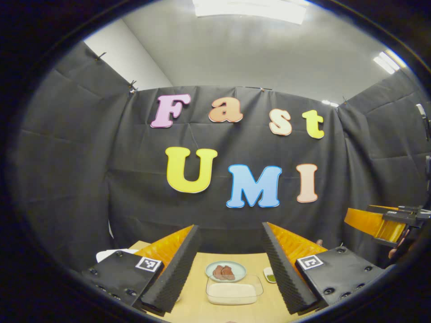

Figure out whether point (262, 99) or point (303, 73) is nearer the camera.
Point (262, 99).

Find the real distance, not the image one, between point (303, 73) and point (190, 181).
241.6 cm.

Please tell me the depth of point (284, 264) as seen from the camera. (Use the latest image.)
6.1 cm.

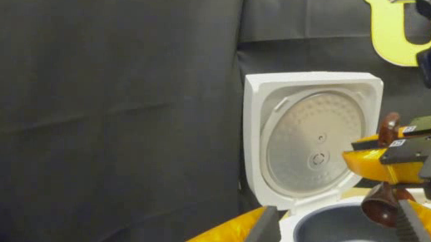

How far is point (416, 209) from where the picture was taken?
10.2 cm.

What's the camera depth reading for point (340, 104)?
39.5 cm.

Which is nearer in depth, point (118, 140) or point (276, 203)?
Point (276, 203).

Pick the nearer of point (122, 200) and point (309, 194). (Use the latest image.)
Point (309, 194).

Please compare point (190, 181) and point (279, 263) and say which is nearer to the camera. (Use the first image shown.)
Point (279, 263).

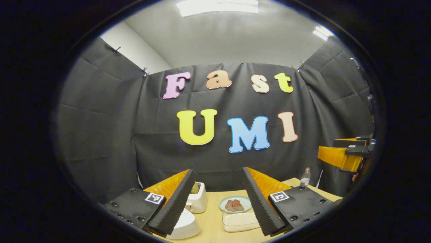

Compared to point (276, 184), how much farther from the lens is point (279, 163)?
69.4 cm.

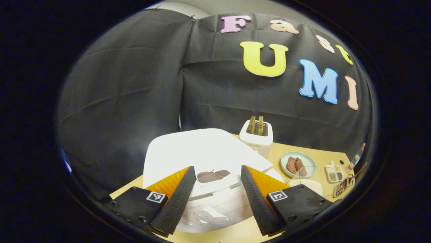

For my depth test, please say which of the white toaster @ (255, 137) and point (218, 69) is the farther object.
Point (218, 69).

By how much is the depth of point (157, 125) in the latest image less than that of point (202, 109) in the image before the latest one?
16.9 cm.

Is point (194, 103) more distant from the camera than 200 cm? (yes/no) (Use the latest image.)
No.

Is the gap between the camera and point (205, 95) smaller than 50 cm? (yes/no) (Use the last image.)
No.

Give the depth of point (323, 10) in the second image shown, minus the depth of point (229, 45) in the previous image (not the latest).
-82.5 cm.

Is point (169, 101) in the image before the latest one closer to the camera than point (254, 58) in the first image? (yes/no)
Yes.

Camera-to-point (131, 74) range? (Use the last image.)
49.4 cm.

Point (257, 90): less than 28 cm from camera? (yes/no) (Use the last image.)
No.

